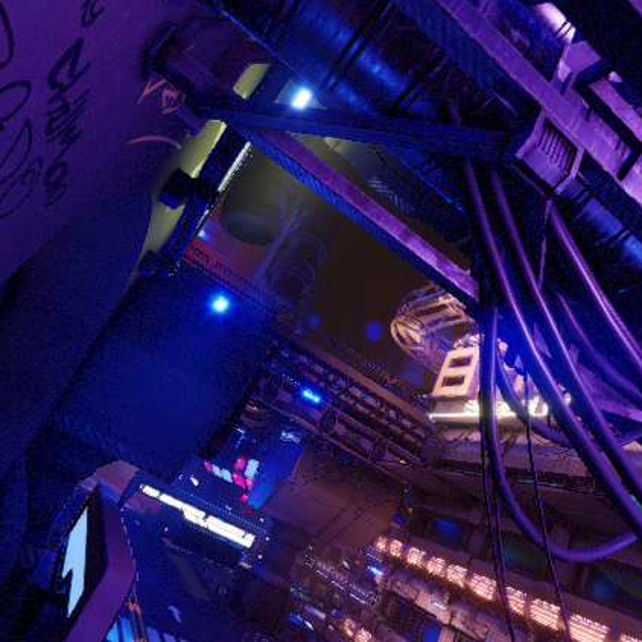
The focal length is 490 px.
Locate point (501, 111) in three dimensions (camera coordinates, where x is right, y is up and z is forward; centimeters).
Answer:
(122, 141, 326)

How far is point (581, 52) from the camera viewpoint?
306 cm

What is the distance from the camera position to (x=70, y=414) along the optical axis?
17753 millimetres

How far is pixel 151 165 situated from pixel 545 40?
5127 millimetres

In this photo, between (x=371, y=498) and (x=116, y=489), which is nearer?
(x=371, y=498)

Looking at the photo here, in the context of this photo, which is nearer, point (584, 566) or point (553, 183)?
point (553, 183)

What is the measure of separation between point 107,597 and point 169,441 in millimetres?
15350

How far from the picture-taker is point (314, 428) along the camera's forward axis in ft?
121

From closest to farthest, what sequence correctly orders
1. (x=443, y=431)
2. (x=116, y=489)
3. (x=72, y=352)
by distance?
(x=72, y=352) → (x=443, y=431) → (x=116, y=489)

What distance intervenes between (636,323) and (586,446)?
5.27 ft

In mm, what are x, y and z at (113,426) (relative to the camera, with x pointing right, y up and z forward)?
(-7525, -3855, 17990)

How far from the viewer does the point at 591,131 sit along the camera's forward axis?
2948mm

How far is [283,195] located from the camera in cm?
2006

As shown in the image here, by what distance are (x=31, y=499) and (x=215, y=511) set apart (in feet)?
21.5

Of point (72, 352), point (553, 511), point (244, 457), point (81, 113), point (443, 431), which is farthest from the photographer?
point (244, 457)

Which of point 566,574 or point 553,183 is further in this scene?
point 566,574

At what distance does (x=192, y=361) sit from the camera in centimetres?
1710

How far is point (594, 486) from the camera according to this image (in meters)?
19.0

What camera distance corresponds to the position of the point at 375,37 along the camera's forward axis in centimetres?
315

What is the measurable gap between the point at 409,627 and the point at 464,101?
91.0 ft

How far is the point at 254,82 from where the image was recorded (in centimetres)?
1212

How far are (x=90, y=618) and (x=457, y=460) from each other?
87.0ft

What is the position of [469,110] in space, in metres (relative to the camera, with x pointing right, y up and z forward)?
(1.03, 1.45, 3.34)
